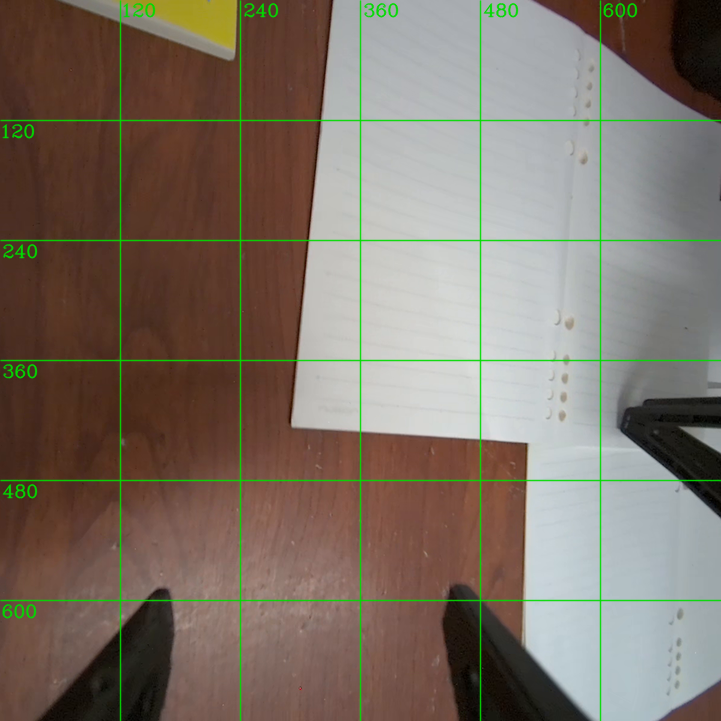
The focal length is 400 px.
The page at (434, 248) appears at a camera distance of 18.6 cm.
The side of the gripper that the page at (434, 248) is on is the right.
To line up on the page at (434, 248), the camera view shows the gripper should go up.
